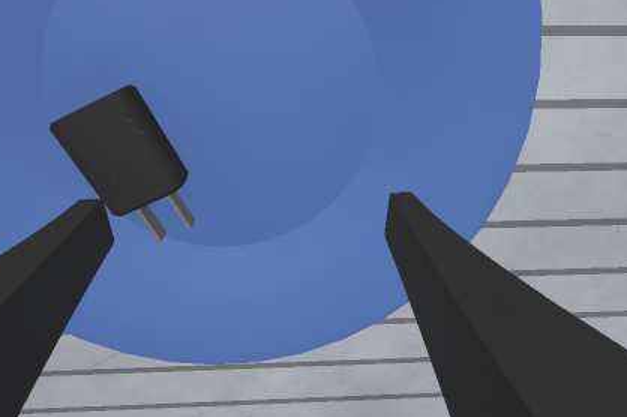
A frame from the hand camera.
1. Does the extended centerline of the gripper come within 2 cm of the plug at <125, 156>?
No.
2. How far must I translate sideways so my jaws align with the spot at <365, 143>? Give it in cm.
4 cm right.
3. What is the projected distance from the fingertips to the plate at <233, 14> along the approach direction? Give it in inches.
2 in.
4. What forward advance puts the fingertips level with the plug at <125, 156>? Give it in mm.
23 mm.
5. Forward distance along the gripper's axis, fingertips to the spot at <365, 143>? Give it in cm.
4 cm.
